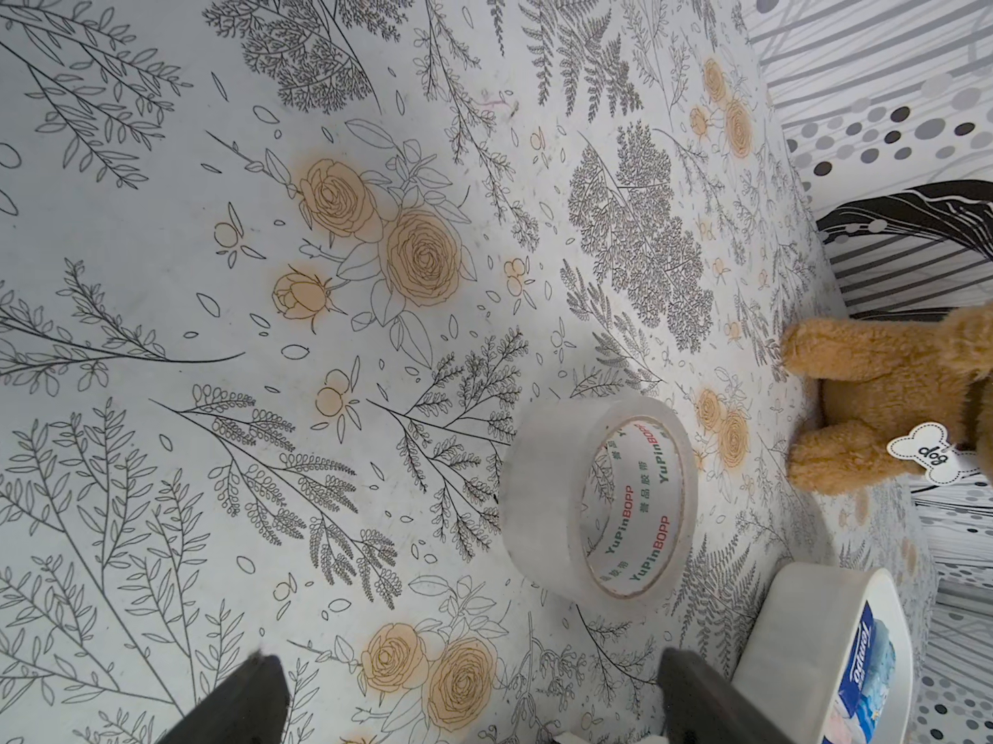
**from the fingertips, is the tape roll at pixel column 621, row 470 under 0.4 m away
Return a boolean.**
True

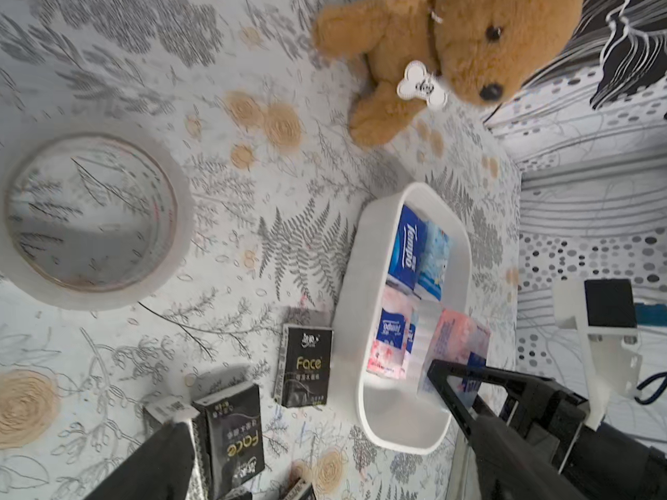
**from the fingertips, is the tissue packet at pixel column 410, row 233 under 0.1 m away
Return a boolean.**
False

